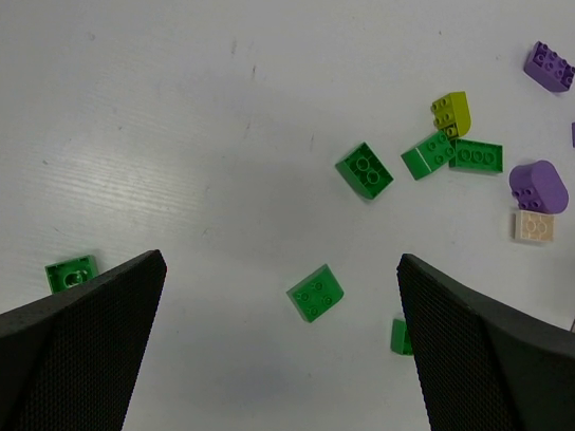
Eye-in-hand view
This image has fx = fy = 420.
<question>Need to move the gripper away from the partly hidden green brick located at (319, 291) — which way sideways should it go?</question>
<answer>left</answer>
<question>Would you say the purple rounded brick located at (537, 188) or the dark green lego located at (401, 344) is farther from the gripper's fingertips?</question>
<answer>the purple rounded brick</answer>
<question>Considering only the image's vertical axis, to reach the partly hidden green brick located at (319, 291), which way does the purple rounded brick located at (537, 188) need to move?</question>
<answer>down</answer>
